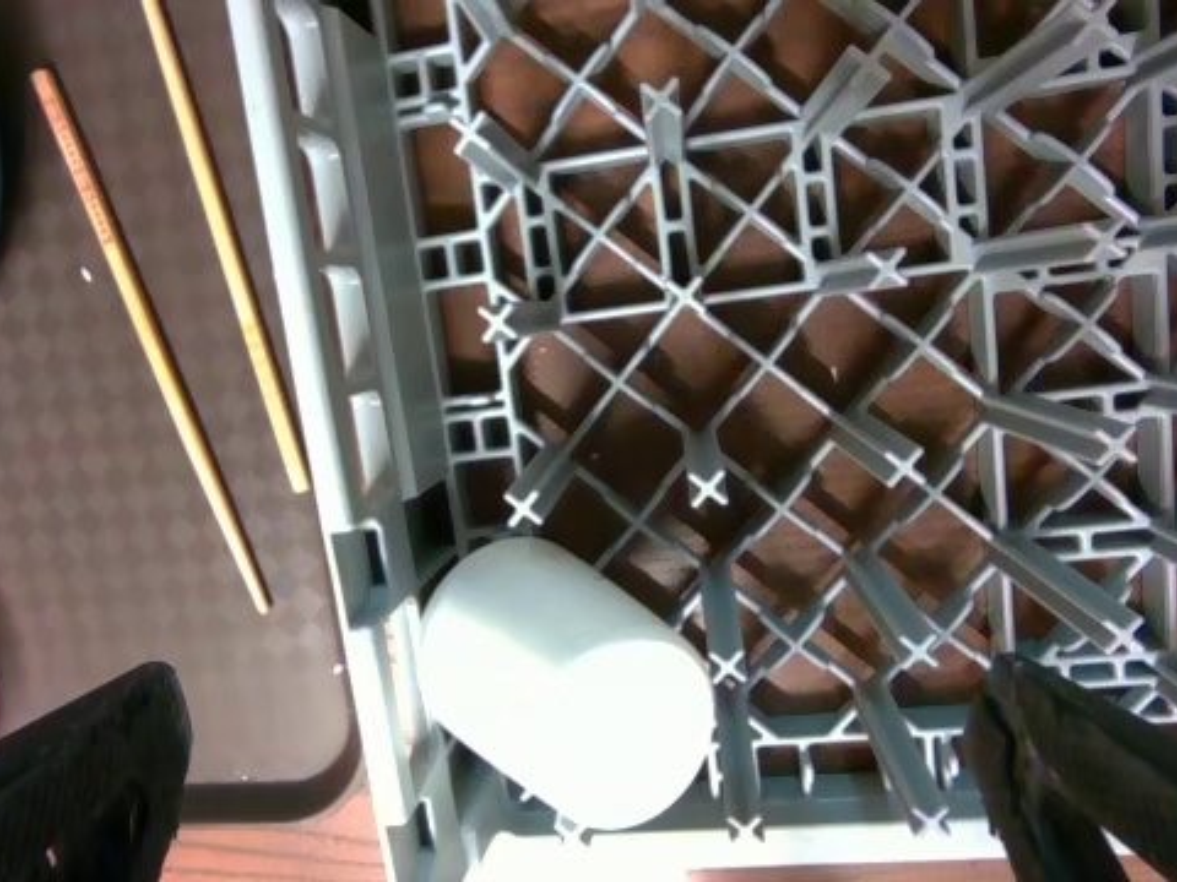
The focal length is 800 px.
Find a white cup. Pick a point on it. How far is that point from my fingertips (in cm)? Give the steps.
Where the fingertips would meet: at (564, 729), depth: about 9.5 cm
White cup: at (565, 684), depth: about 21.3 cm
Forward = object depth - fingertip depth = 21.3 - 9.5 = 11.8 cm
Right of the fingertips: about 0.0 cm
Down from the fingertips: about 3.2 cm
Distance = sqrt(forward^2 + right^2 + down^2) = sqrt(11.8^2 + 0.0^2 + 3.2^2) = 12.2 cm
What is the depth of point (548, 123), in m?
0.294
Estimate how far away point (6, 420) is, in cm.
35.1
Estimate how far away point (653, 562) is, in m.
0.318
